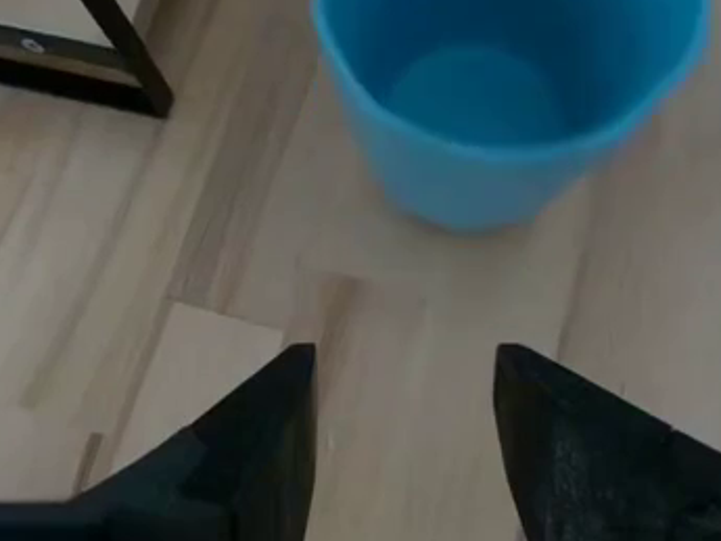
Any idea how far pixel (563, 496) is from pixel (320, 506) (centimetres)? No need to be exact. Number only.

16

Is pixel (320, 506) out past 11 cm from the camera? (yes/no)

Yes

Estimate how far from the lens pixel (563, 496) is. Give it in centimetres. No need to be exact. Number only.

8

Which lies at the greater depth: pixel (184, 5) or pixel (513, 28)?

pixel (184, 5)

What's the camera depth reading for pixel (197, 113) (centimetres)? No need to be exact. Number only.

27

